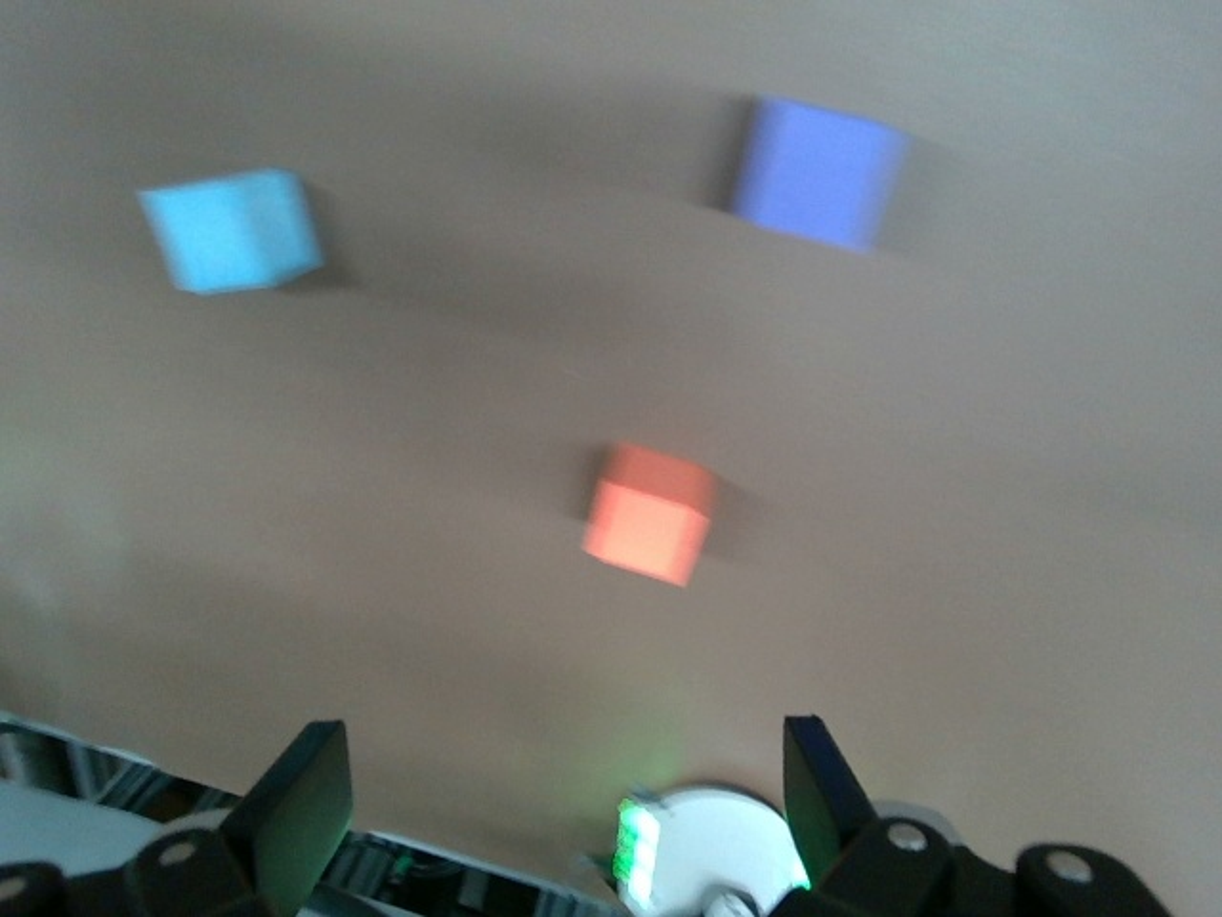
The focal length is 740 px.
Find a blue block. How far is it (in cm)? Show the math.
Location: (231, 234)
Opposite edges: (221, 176), (242, 289)
Size in the image = √((242 − 221)² + (289 − 176)²) = 115 px
Actual size ≈ 6.6 cm
Depth = focal length × actual size ÷ size in the image = 740 × 6.6 ÷ 115 = 42.5 cm
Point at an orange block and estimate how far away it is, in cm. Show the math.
Location: (652, 507)
Opposite edges: (633, 569), (668, 456)
Size in the image = √((668 − 633)² + (569 − 456)²) = 118 px
Actual size ≈ 8.3 cm
Depth = focal length × actual size ÷ size in the image = 740 × 8.3 ÷ 118 = 52.1 cm
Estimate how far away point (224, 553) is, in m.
0.663
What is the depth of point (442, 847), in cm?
81.8
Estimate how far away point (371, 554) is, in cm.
63.0
